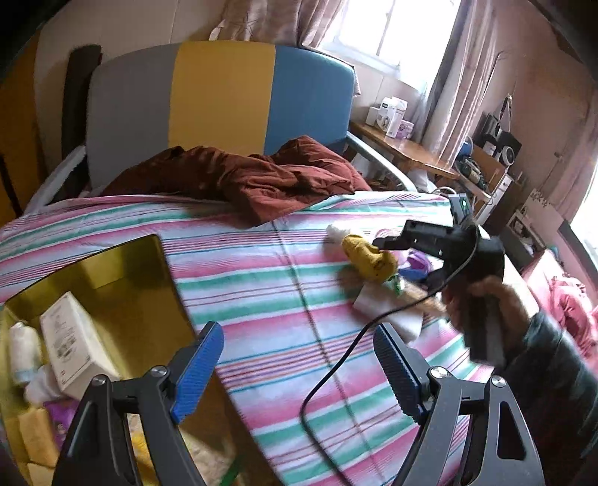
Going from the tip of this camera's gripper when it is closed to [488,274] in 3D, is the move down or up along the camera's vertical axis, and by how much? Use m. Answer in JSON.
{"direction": "up", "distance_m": 0.021}

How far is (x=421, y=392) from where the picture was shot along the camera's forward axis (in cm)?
6.5

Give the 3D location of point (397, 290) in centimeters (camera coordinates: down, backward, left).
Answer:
(3.8, -28.8, -13.4)

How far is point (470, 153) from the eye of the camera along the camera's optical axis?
1.45 m

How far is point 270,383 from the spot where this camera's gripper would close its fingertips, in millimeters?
106

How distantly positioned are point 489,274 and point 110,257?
418 mm

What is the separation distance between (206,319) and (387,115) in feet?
4.30

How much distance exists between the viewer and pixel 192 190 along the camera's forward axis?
0.34 meters

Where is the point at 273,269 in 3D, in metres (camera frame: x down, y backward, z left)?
(0.010, -0.293, 0.031)

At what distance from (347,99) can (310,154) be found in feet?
1.57

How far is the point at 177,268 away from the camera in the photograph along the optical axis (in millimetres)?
259

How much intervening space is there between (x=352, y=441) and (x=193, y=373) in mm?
179

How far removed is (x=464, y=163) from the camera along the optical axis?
4.386 ft

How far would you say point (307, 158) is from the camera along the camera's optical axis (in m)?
0.61

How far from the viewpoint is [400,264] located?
0.34 m

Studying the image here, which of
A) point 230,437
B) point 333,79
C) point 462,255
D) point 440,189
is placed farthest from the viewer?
point 440,189

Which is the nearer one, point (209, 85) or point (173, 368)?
point (173, 368)

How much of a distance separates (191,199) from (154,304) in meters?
0.20

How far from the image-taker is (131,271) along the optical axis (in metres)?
0.23

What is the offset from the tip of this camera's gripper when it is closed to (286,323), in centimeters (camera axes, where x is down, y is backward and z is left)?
(3.3, -11.5, 1.2)

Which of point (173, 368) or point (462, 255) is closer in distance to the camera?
point (173, 368)

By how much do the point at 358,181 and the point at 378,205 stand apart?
0.19 m

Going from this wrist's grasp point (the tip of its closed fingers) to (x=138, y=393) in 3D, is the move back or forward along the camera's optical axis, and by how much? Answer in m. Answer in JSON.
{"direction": "back", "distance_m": 0.073}

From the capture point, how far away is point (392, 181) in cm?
72.8

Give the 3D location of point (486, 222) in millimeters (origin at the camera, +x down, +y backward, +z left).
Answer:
(-424, -1816, -2024)

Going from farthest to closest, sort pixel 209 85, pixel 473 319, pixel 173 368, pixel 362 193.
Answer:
pixel 209 85 → pixel 362 193 → pixel 473 319 → pixel 173 368

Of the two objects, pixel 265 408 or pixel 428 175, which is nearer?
pixel 265 408
